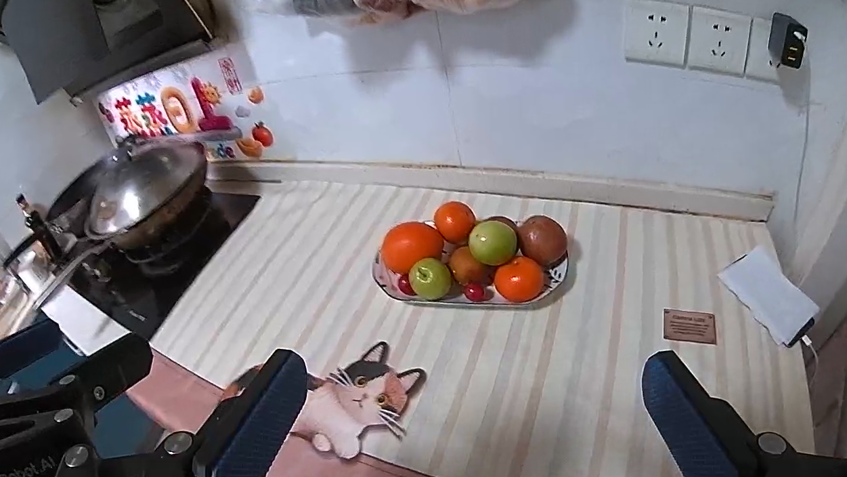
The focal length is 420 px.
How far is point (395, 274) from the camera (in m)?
0.61
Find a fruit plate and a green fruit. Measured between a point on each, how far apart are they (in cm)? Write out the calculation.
Fruit plate: pixel (556, 275), depth ~ 55.3 cm
Green fruit: pixel (493, 241), depth ~ 50.9 cm
Offset in the image plane ~ 9.9 cm
Depth offset = 55.3 - 50.9 = 4.4 cm
Total distance = sqrt(offset in the image plane**2 + depth offset**2) = sqrt(9.9**2 + 4.4**2) = 10.8 cm
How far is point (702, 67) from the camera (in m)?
0.48
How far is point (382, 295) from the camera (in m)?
0.59
